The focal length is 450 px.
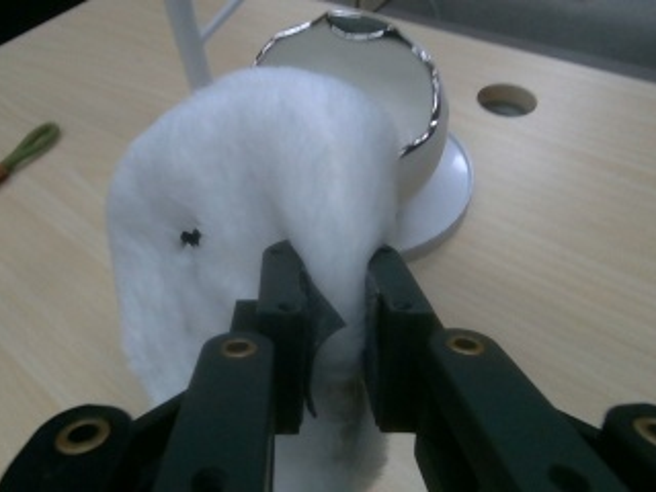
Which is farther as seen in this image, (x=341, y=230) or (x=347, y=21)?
(x=347, y=21)

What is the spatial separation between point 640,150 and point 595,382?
0.688ft

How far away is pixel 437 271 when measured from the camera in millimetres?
300

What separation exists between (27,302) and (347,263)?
0.959ft

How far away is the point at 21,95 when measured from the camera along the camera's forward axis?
451 mm

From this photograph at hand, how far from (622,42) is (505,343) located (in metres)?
1.858

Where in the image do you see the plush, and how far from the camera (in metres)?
(253, 185), 0.109 metres

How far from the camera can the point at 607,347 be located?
0.266 meters

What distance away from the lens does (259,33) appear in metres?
0.506

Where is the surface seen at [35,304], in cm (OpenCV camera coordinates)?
(-20.3, 4.1, 29.0)

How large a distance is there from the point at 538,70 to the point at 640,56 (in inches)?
60.70

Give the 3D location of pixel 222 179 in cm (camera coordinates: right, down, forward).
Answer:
(-2.7, -1.7, 11.3)

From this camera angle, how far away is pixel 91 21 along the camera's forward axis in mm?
545

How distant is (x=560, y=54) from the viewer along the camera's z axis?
164.3cm

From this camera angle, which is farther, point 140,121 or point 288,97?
point 140,121

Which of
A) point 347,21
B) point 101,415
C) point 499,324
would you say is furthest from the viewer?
point 499,324

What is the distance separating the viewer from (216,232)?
0.122 meters

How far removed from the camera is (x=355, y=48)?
234mm
